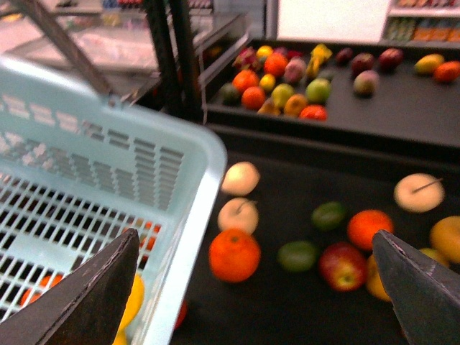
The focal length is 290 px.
Query: What distance along the pointing axis separates the jaws from the teal basket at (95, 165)?
[a] 46.4 cm [b] 7.1 cm [c] 24.8 cm [d] 13.3 cm
Result: [c] 24.8 cm
Query: How far is the teal basket laterally from where the fingertips are?
[a] 18.3 cm to the right [b] 18.3 cm to the left
Result: [b] 18.3 cm to the left
